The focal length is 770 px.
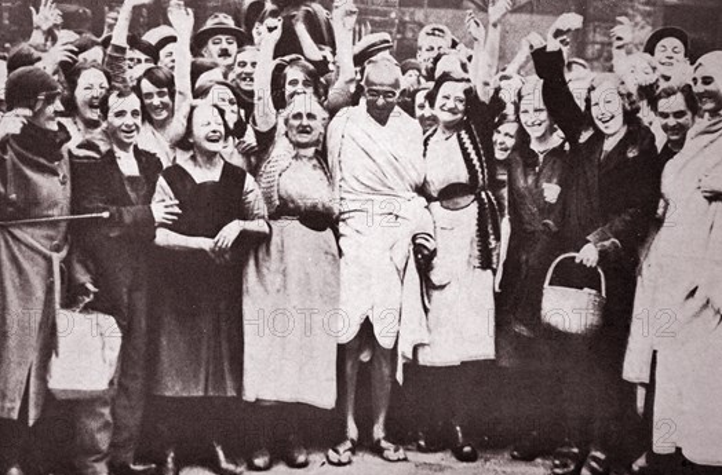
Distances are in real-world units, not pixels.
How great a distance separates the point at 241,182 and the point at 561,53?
1.95 meters

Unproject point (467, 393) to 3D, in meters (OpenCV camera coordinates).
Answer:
(0.59, 0.87, 4.28)

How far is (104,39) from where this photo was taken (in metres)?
4.02

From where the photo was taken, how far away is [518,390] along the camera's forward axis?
4.32 metres

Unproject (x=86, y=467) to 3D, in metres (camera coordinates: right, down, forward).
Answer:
(-1.42, 1.19, 3.94)

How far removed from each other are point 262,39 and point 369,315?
161cm

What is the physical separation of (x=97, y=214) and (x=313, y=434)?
5.40 ft

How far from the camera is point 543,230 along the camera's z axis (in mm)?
4368

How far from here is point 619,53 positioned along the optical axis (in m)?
4.43

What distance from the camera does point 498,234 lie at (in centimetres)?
435

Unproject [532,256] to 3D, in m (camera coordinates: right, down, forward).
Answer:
(0.97, 0.11, 4.36)

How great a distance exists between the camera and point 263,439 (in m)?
4.10

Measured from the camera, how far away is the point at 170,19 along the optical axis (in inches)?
160

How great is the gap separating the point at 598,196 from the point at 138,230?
2559 mm

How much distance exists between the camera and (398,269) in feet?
13.9

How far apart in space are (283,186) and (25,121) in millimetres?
1378

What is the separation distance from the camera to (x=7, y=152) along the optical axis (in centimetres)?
398

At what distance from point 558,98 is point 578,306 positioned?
1185 millimetres
